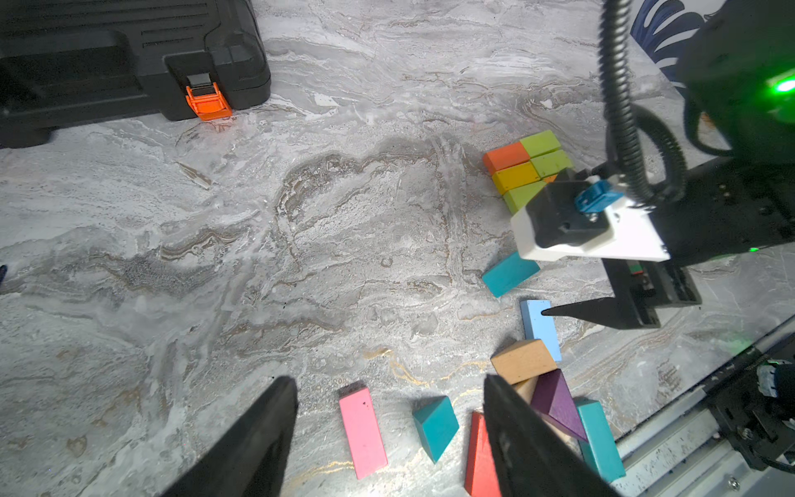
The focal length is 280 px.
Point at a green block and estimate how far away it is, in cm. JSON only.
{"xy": [539, 143], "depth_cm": 39.9}
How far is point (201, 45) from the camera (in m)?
0.29
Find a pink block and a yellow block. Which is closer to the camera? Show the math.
Pink block: at (368, 454), depth: about 24.6 cm
Yellow block: at (520, 174), depth: about 37.5 cm
Compare the depths: 24.6 < 37.5
Closer: pink block
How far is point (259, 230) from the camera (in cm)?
31.4
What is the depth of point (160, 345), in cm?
26.3
